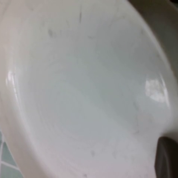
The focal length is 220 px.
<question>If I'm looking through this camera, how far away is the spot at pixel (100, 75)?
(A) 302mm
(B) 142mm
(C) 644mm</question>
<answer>B</answer>
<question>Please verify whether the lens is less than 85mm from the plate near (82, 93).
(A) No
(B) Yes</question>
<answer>A</answer>
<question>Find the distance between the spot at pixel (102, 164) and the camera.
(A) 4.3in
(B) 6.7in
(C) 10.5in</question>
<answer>B</answer>
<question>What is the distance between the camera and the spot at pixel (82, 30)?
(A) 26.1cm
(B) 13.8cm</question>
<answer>B</answer>
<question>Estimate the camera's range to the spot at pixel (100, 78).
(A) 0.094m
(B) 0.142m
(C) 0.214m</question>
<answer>B</answer>
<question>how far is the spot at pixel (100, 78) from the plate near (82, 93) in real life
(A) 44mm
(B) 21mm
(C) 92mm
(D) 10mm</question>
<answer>B</answer>
